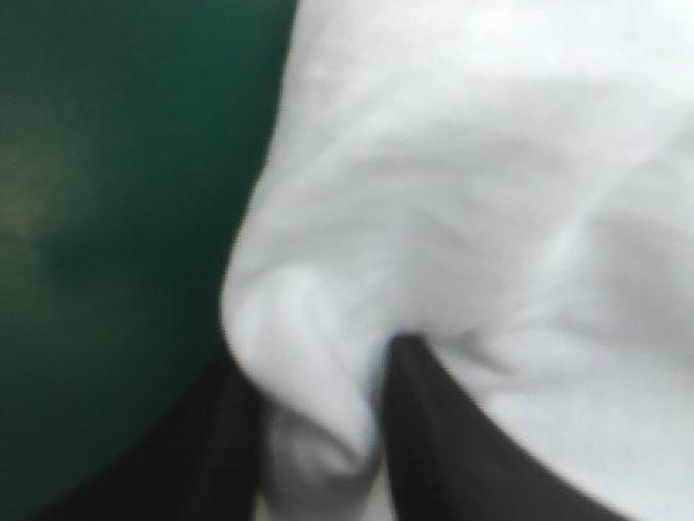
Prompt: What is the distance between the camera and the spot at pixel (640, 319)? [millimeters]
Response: Looks like 119 mm.

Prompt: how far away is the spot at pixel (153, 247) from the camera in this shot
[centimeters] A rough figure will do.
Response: Roughly 10 cm.

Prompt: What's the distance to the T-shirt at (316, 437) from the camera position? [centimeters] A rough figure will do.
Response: Somewhere near 12 cm.

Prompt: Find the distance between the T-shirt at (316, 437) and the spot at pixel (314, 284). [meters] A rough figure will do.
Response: ~0.03 m

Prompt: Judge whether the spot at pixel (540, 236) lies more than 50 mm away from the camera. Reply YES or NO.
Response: YES

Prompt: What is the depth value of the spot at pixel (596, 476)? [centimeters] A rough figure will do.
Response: It's roughly 13 cm from the lens.

